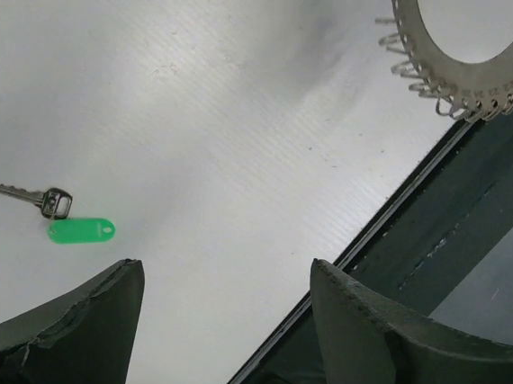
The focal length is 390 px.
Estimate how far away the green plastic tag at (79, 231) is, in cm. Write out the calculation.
Actual size ≈ 4.7 cm
Edge pixels: (49, 231), (114, 231)
Size in the image = 114 − 49 = 65 px
Distance = focal length × actual size / size in the image = 390 × 4.7 / 65 = 28.2 cm
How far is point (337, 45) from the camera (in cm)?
31.0
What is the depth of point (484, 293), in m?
0.457
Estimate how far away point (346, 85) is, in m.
0.324
